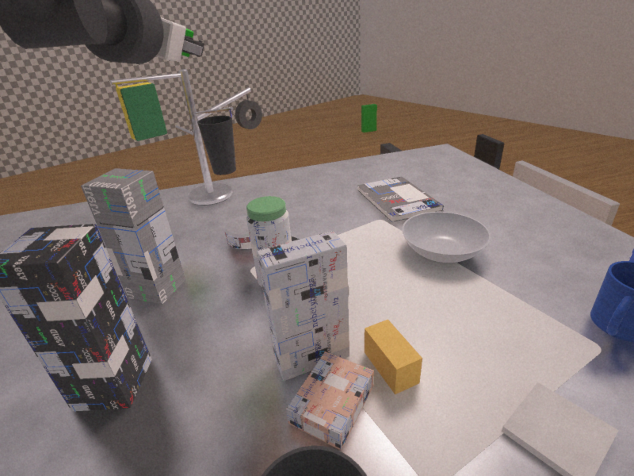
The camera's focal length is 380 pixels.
Q: Next, the distance between the sponge @ (x=142, y=110) and point (x=578, y=339).
[A] 312 mm [B] 1363 mm [C] 833 mm [D] 510 mm
A: C
Q: Next, the distance between the box @ (x=135, y=233) and point (x=306, y=189).
[A] 498 mm [B] 252 mm
A: A
Q: Next, the distance between the bowl @ (x=445, y=236) and point (x=624, y=309).
[A] 309 mm [B] 456 mm [C] 209 mm
A: A
Q: Next, the distance between point (x=204, y=178) and the book @ (x=399, y=198).
[A] 469 mm [B] 911 mm [C] 242 mm [D] 125 mm
A: A
Q: Next, the distance between point (x=24, y=439) and point (x=46, y=364).
[A] 65 mm [B] 98 mm [C] 28 mm [D] 43 mm
A: B
Q: is the sponge @ (x=142, y=110) closer than 1000 mm to the camera
[A] No [B] Yes
A: B
